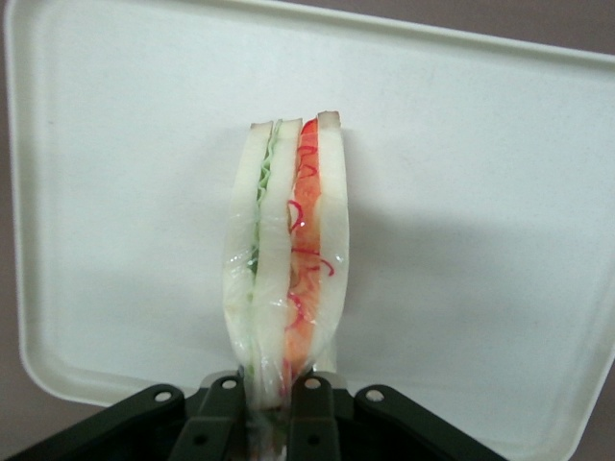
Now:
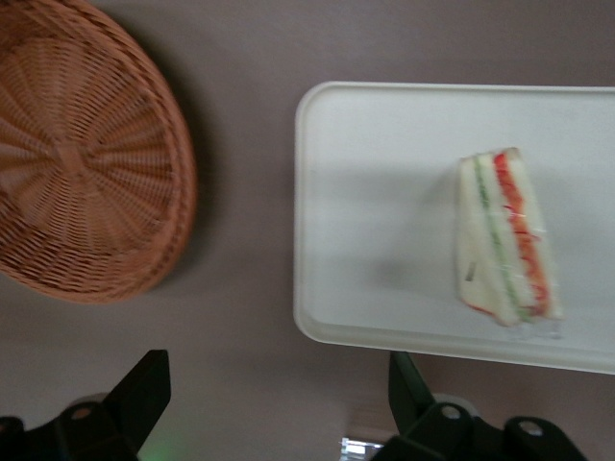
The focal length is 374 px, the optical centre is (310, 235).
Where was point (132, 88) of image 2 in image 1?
out of view
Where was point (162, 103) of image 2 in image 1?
out of view
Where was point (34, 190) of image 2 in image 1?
out of view
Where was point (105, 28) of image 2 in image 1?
out of view
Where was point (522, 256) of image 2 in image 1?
[291, 294]
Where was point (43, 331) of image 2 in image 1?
out of view
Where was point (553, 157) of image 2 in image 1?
[406, 149]
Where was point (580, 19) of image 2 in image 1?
out of view
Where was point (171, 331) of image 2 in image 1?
out of view
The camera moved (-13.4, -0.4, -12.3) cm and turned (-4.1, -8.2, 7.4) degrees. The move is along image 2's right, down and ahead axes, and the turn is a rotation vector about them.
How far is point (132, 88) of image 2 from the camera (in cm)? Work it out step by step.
Same point in image 1: out of view, so can't triangulate
Estimated depth ~ 34.2 cm
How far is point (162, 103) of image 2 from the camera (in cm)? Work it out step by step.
Same point in image 1: out of view, so can't triangulate
Estimated depth ~ 30.2 cm
